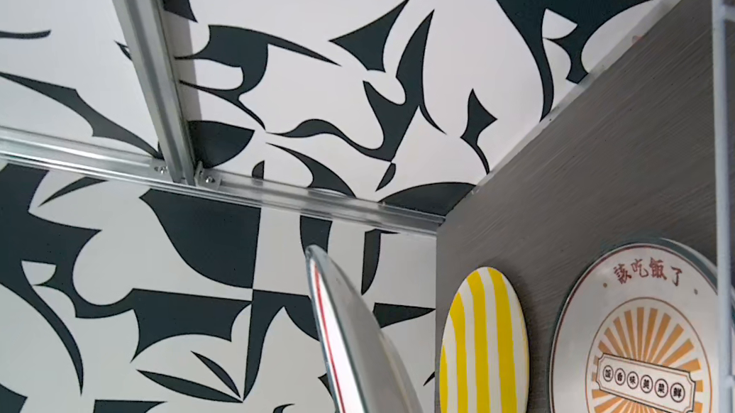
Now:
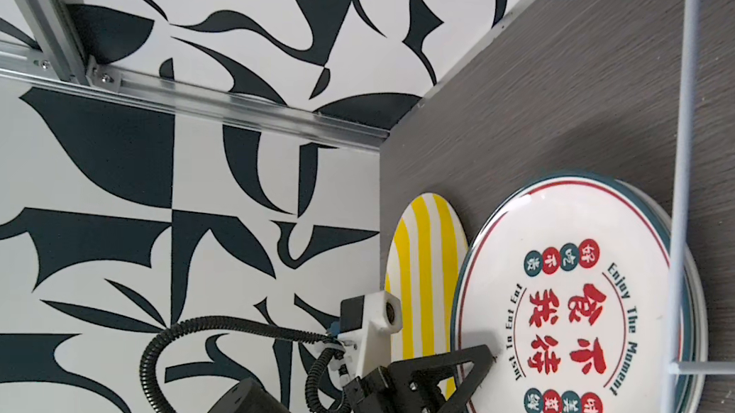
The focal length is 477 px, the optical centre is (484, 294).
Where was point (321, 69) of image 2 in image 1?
[388, 164]
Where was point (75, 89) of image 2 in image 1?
[183, 189]
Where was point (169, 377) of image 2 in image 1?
out of view
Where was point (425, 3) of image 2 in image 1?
[481, 104]
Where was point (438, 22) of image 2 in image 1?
[492, 119]
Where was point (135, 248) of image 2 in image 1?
[219, 323]
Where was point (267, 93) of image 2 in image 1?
[340, 187]
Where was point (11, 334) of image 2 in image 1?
[109, 401]
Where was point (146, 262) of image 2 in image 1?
[227, 337]
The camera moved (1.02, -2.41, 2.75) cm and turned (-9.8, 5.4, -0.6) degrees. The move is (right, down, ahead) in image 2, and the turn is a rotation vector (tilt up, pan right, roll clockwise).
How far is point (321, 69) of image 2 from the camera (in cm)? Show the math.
In image 1: (388, 164)
Lens distortion: small, but non-square pixels can throw off triangulation
Estimated depth: about 63.9 cm
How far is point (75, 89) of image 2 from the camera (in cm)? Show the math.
In image 1: (183, 189)
Lens distortion: small, but non-square pixels can throw off triangulation
Estimated depth: about 62.3 cm
